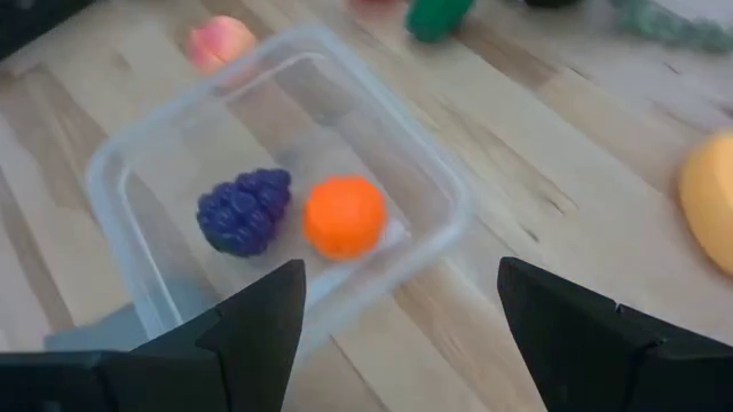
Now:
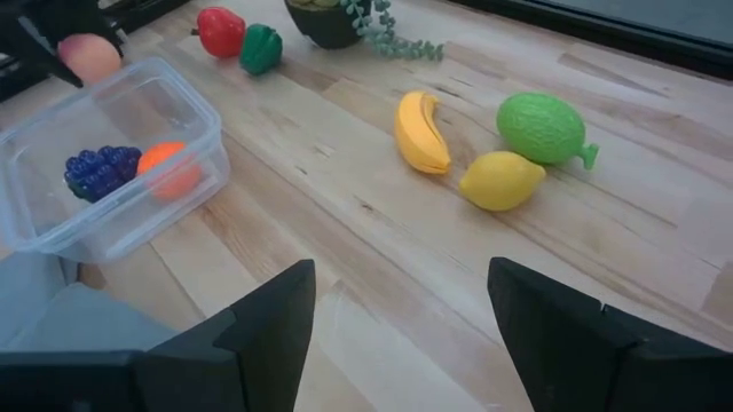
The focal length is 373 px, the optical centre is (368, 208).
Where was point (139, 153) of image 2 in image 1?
[287, 177]
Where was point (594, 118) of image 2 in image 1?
out of view
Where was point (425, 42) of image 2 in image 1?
[709, 23]
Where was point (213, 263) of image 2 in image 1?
[424, 375]
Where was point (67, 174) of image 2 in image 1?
[202, 218]
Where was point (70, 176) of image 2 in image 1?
[210, 227]
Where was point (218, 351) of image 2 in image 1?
on the gripper
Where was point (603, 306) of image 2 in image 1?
on the gripper
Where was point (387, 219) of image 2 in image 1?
hidden
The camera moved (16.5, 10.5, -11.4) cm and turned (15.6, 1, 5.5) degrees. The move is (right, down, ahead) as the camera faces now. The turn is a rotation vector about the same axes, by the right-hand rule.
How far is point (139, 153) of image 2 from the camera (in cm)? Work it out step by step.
In image 1: (287, 177)
Lens distortion: small
Without the rotation = (287, 177) rotated by (-15.6, -1, -5.5) degrees = (281, 288)
Parallax in x = 281 − 139 = 142 px
Pixels from centre = 281 − 368 = -87 px
Depth = (focal length × move right − pixels from centre × move ahead) ÷ parallax = (373 × 16.5 − (-87) × (-11.4)) ÷ 142 = (6154.5 − 991.8) ÷ 142 = 5162.7 ÷ 142 = 36.4 cm
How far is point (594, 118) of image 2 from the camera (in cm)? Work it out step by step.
In image 1: out of view, so can't triangulate
Estimated depth ≈ 32.5 cm
